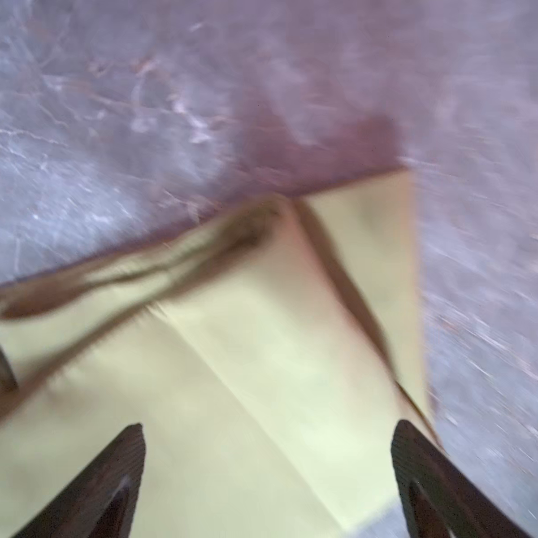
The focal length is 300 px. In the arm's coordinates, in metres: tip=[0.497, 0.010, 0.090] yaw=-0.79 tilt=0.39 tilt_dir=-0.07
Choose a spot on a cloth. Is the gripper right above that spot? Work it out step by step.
Cloth: at (296, 368)
Where the gripper would land: (236, 356)
Error right in the picture ≈ 0.026 m
Error up in the picture ≈ -0.005 m
Picture right, in the arm's axes = (cos(yaw), sin(yaw)) = (cos(-0.79), sin(-0.79)) = (0.704, -0.710)
Picture up, in the arm's axes = (-sin(yaw), cos(yaw)) = (0.710, 0.704)
Move = error right × picture right + error up × picture up = 0.026 × (0.704, -0.710) + (-0.005) × (0.710, 0.704) = (0.015, -0.022) m
Goal = tip + move = (0.497, 0.010) + (0.015, -0.022) = (0.512, -0.012) m
Length of the move = √(0.015² + (-0.022)²) = 0.027 m
Lined up (within 0.02 m)? 0.027 ≥ 0.02, so no
